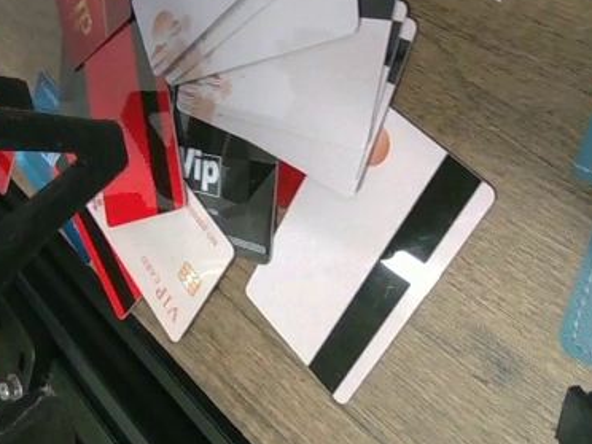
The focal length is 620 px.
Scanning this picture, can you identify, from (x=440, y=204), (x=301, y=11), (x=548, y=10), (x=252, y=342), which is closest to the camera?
(x=548, y=10)

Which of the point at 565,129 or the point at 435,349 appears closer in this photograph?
the point at 565,129

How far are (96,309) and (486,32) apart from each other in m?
0.218

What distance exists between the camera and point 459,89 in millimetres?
162

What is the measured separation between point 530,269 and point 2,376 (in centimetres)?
28.9

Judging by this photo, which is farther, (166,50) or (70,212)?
(166,50)

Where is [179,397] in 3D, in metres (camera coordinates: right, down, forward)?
(-0.047, 0.071, 0.254)

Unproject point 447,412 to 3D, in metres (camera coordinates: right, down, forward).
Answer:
(0.042, 0.053, 0.173)

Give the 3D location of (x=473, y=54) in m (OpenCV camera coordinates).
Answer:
(0.046, -0.043, 0.159)

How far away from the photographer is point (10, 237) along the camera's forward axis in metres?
0.166

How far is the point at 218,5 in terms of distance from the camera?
209 mm

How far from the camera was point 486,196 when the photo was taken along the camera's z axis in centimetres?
16.0

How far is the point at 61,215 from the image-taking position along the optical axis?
0.176 m

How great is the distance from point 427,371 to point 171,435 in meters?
0.134

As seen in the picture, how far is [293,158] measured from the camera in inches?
7.79

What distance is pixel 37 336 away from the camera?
0.313 meters

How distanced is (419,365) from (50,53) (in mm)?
227

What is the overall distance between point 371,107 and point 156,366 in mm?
150

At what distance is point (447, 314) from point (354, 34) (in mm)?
84

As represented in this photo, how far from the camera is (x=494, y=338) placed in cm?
16.2

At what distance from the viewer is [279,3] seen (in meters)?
0.194

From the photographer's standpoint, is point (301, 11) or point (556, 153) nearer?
point (556, 153)

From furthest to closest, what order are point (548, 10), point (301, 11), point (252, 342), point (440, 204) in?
point (252, 342)
point (301, 11)
point (440, 204)
point (548, 10)
